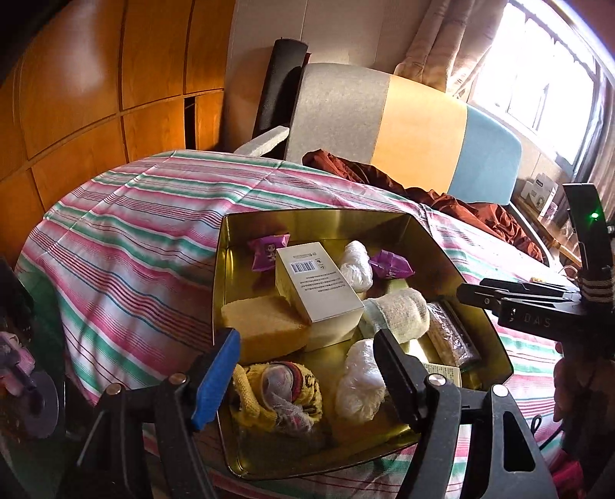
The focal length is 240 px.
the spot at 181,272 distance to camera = 0.264 m
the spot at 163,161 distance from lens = 0.517 m
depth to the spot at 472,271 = 0.343 m
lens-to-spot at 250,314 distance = 0.189 m
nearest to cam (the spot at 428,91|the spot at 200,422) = The spot at 200,422
